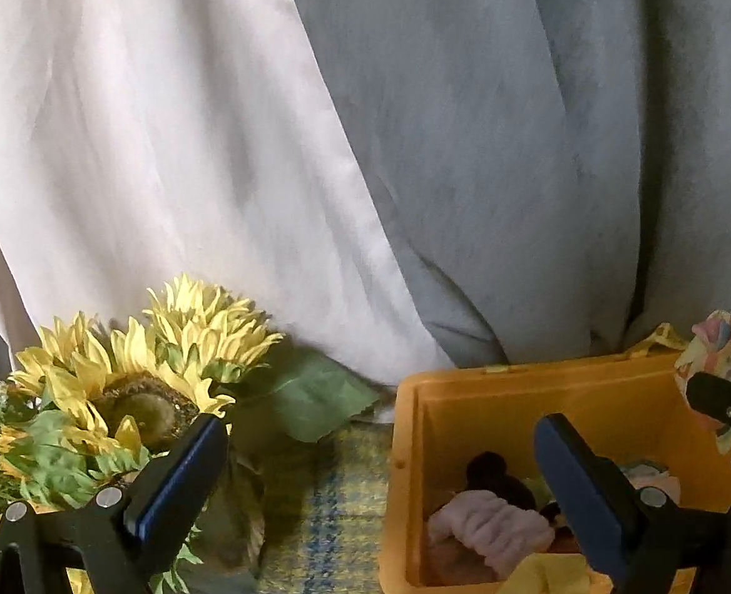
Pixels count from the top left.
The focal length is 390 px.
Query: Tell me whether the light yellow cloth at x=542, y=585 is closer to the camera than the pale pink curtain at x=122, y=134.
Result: Yep
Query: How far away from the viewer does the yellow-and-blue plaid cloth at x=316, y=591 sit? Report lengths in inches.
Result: Estimated at 10.4 in.
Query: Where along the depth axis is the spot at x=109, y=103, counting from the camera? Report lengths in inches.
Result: Maybe 8.8 in.
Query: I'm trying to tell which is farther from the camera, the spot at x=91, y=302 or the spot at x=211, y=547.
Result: The spot at x=91, y=302 lies farther out.
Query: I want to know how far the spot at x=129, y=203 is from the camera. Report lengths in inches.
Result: 10.5 in or so.
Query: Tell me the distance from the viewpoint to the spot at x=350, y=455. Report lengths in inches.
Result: Around 14.8 in.
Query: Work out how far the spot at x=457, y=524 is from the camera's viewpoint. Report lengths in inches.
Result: Roughly 7.7 in.
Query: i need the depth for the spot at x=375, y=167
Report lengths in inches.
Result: 11.1 in, roughly.
